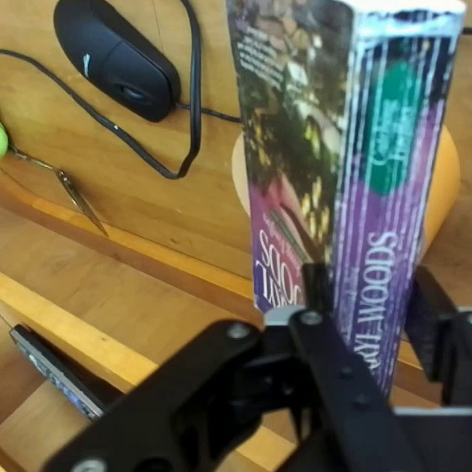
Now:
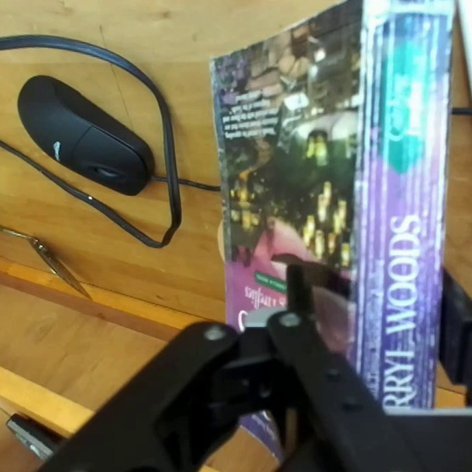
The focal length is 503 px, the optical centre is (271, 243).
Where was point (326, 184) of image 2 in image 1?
moved
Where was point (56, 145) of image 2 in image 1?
[86, 58]
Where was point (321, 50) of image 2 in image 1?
moved
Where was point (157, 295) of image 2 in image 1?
[172, 238]
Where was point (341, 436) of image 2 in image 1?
on the gripper
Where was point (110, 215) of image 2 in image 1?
[132, 145]
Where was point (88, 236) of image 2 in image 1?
[110, 170]
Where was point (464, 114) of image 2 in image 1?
out of view
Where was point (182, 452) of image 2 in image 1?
on the gripper
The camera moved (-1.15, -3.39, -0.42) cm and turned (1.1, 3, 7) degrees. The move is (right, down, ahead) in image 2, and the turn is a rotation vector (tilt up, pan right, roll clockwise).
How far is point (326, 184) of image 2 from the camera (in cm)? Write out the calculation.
In image 1: it moved, so can't triangulate
Depth by eye ~ 15.2 cm
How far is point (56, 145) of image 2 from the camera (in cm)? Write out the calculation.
In image 1: (86, 58)
Lens distortion: small
Corrected for the turn = (86, 58) rotated by (-1.1, -3, -7) degrees = (36, 91)
Disparity in y = 91 - 145 = -54 px
Pixels from centre = 91 - 243 = -152 px
Depth = (focal length * move down - pixels from centre * move ahead) / disparity = (503 * (-3.39) - (-152) * (-0.42)) / (-54) = (-1705.17 - 63.84) / (-54) = -1769.01 / (-54) = 32.8 cm
